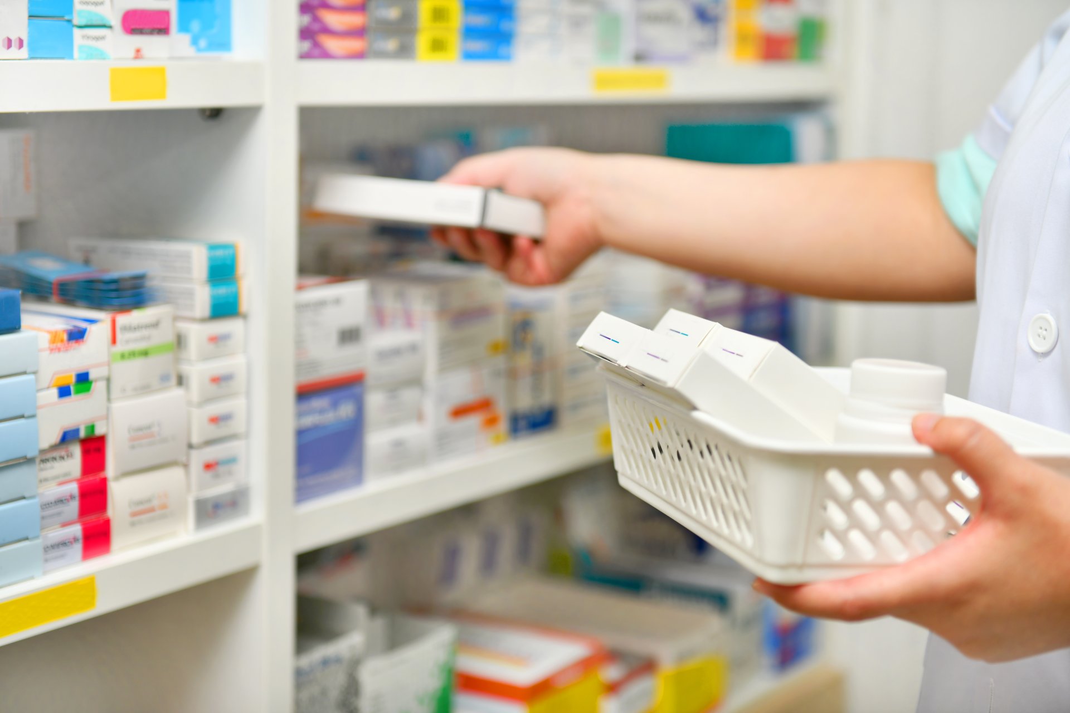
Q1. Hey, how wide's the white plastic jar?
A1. Roughly 0.06 meters

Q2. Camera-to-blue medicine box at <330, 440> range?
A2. Roughly 1.50 meters

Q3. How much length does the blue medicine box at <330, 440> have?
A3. Roughly 0.10 meters

